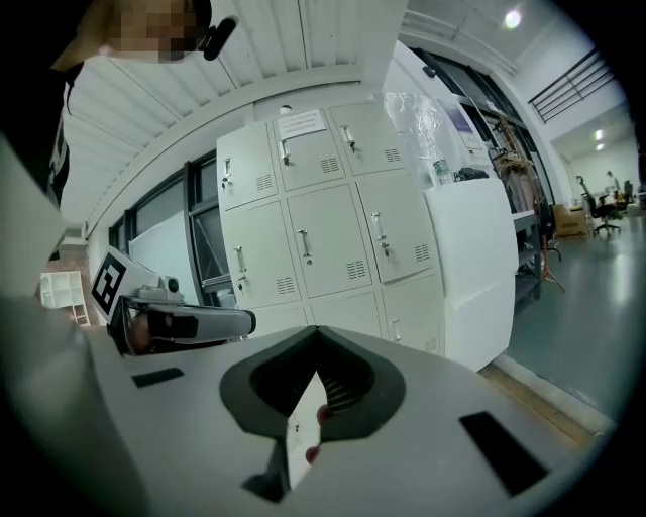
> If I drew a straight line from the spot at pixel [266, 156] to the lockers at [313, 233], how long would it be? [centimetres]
43 centimetres.
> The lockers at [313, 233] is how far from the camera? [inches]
24 inches.
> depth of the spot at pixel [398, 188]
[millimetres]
580 millimetres.
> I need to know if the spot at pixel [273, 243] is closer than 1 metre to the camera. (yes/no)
Yes.
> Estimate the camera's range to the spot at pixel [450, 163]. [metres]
0.54 metres.
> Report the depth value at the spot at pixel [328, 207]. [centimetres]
59 centimetres.
